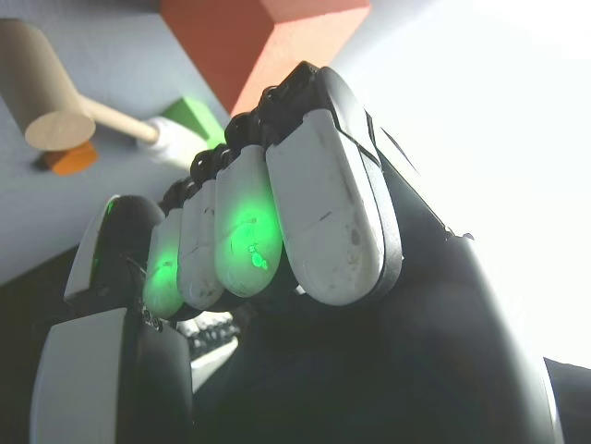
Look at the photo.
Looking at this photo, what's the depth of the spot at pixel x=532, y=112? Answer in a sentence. In camera coordinates, the spot at pixel x=532, y=112 has a depth of 58.5 cm.
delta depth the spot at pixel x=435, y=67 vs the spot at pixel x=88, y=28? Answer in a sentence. Compared with the spot at pixel x=88, y=28, the spot at pixel x=435, y=67 is farther from the lens by 37.0 cm.
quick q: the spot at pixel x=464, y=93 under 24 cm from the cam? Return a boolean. False
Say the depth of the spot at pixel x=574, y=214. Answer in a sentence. From the viewpoint of this photo, the spot at pixel x=574, y=214 is 60.4 cm away.
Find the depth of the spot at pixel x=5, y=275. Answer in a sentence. The camera sees the spot at pixel x=5, y=275 at a depth of 52.7 cm.
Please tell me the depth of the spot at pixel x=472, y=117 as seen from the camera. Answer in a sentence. In camera coordinates, the spot at pixel x=472, y=117 has a depth of 59.7 cm.
